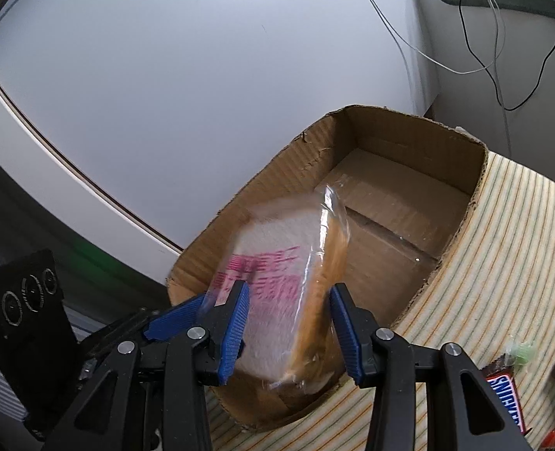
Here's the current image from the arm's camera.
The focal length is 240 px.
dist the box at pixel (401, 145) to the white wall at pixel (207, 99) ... 19.1 centimetres
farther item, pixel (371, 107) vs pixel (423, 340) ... pixel (371, 107)
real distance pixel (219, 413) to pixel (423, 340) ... 18.5 centimetres
